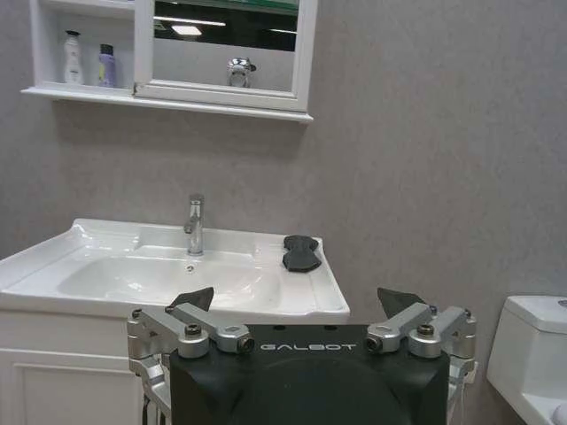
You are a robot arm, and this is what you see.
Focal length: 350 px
Which object has the greater depth, the spot at pixel (46, 208) or the spot at pixel (40, 359)? the spot at pixel (46, 208)
Depth of the spot at pixel (330, 187) from the viewer? 103.9 centimeters
distance from camera to the spot at pixel (297, 152)? 102.2 centimeters
how far away is the spot at pixel (435, 237) from the camera in this shot 105.2 centimeters
